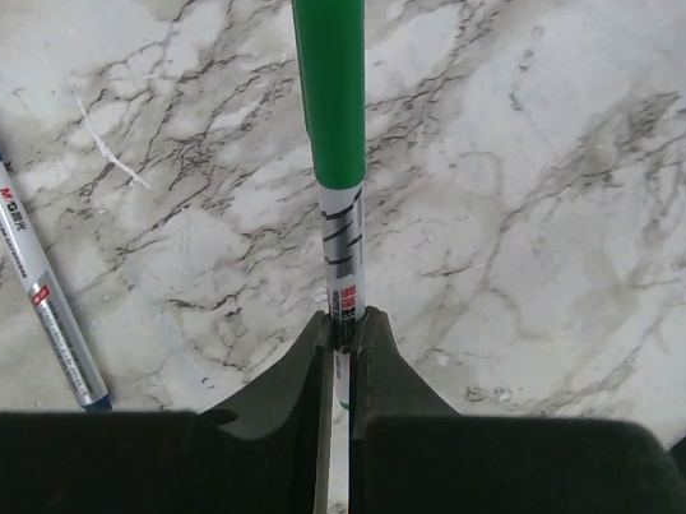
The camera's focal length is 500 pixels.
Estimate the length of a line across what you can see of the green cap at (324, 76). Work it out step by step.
Physical size ≈ 1.1 cm
Endpoints: (300, 77), (364, 76)
Apparent size = √((364 − 300)² + (77 − 76)²) = 64 px
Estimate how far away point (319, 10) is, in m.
0.08
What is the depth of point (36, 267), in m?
0.18
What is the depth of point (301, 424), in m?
0.07
